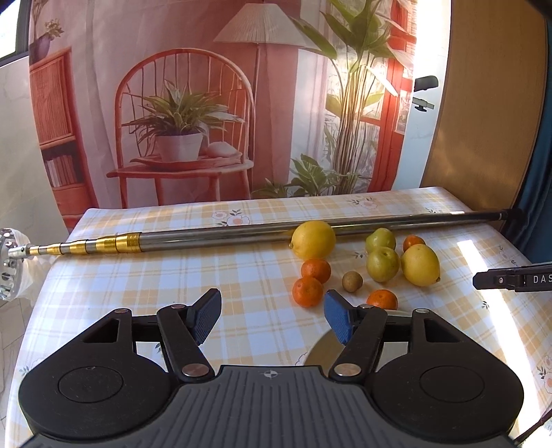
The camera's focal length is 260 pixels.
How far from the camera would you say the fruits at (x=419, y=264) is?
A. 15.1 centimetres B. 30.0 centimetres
B
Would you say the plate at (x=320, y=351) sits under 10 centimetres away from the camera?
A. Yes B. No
B
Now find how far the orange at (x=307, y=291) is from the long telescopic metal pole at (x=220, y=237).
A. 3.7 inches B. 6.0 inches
B
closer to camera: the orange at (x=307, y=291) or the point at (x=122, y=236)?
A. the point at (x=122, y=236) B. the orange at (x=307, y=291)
B
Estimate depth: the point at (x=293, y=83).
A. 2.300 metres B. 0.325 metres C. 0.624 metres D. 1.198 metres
C
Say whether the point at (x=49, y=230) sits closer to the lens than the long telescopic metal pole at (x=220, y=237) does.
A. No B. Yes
A
